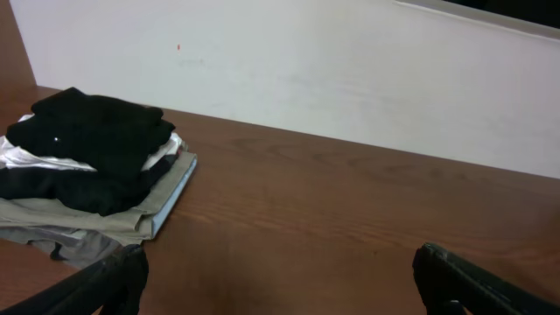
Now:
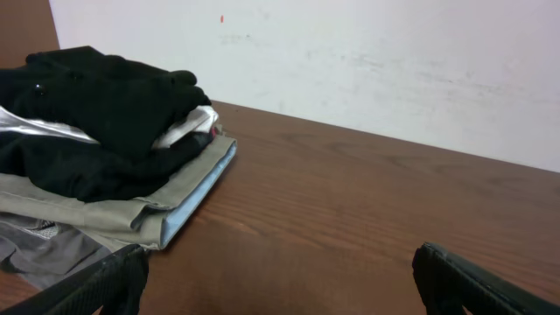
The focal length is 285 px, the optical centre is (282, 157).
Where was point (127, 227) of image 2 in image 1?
[132, 229]
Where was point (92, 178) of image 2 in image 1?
[106, 202]
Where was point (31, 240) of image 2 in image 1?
[69, 240]
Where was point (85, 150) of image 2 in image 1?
[97, 184]
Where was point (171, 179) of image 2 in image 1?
[151, 190]
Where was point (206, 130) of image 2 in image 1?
[174, 153]
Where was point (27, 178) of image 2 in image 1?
[58, 200]
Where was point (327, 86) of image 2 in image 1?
[268, 99]
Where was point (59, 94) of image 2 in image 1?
[70, 143]
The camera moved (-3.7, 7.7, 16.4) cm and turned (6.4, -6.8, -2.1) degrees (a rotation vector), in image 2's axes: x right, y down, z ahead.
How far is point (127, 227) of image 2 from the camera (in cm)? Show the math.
Same point in image 1: (132, 229)
Lens distortion: small
Corrected for the turn = (132, 229) rotated by (-6.4, 6.8, 2.1) degrees = (166, 254)
Parallax in x = 166 - 127 = 39 px
Pixels from centre = 166 - 282 = -116 px
Depth = (focal length * move right - pixels from centre * move ahead) / parallax = (285 * (-3.7) - (-116) * 16.4) / 39 = (-1054.5 - (-1902.4)) / 39 = 847.9 / 39 = 21.7 cm
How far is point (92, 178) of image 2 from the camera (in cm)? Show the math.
Same point in image 1: (106, 202)
Lens distortion: small
Corrected for the turn = (106, 202) rotated by (-6.4, 6.8, 2.1) degrees = (145, 226)
Parallax in x = 145 - 92 = 53 px
Pixels from centre = 145 - 282 = -137 px
Depth = (focal length * move right - pixels from centre * move ahead) / parallax = (285 * (-3.7) - (-137) * 16.4) / 53 = (-1054.5 - (-2246.8)) / 53 = 1192.3 / 53 = 22.5 cm
